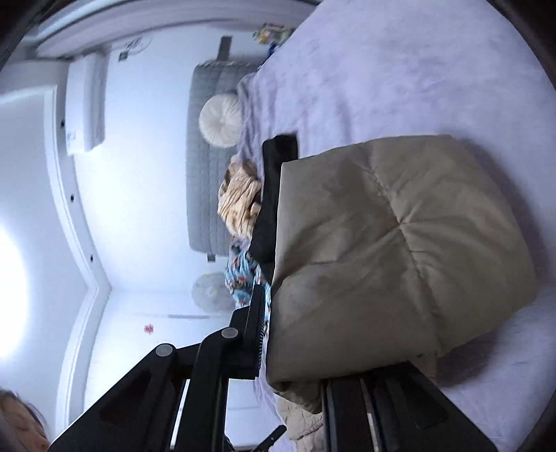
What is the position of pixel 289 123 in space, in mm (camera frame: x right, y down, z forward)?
(46, -296, 504)

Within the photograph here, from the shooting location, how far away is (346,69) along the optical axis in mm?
221

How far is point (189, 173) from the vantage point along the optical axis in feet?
4.857

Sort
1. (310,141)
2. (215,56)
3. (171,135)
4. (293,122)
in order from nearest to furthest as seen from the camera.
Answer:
(310,141) < (293,122) < (215,56) < (171,135)

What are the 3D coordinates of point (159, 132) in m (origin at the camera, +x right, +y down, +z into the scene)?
(-0.856, -0.788, 1.310)

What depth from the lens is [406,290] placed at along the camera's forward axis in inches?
2.75

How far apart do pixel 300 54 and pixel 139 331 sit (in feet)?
8.272

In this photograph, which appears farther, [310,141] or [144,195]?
[144,195]

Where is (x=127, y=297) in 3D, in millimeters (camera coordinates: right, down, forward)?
(-1791, 750, 2103)

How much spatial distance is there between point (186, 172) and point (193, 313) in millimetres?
1503

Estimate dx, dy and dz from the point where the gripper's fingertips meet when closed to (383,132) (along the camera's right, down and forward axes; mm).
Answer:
(120, -149, 60)

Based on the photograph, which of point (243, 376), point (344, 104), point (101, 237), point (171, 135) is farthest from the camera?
point (101, 237)

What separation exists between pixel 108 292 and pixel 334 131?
2.912 metres

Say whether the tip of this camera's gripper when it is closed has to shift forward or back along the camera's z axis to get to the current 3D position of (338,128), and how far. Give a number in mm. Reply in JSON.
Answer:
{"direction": "forward", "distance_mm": 152}

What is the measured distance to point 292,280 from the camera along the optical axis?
9.1 centimetres

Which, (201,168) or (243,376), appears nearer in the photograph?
(243,376)

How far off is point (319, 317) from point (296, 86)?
1.713ft

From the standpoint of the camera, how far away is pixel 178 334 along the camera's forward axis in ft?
6.195

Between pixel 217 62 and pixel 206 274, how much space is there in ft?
6.552

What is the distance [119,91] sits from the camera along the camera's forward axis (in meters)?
1.042

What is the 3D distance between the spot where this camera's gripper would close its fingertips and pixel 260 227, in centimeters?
56.0

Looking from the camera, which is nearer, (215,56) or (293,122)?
(293,122)

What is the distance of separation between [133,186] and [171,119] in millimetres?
669

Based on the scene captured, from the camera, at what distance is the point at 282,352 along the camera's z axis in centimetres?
6.9

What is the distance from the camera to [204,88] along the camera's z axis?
1.097 metres

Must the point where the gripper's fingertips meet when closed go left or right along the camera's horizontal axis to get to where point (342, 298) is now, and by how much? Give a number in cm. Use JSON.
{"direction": "right", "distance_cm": 2.5}

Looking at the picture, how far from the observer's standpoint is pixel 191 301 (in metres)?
2.259
